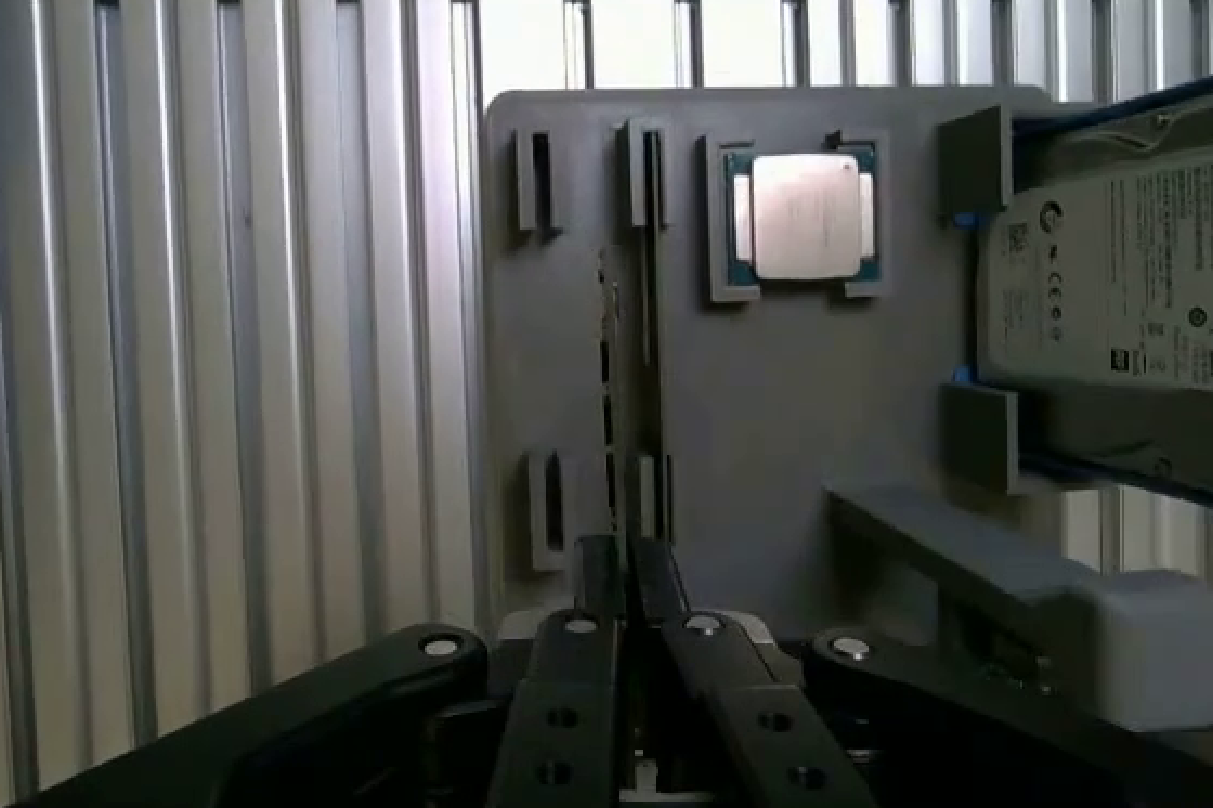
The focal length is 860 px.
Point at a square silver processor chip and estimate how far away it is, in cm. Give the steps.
Pixel: (809, 230)
Edges: (807, 154), (807, 278)
Span in pixels = 278 - 154 = 124 px
True span: about 4.2 cm
Distance from the camera = focal length * true span / span in pixels = 860 * 4.2 / 124 = 29.1 cm
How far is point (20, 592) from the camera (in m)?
0.29
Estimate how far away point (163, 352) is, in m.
0.29
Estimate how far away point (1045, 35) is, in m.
0.32
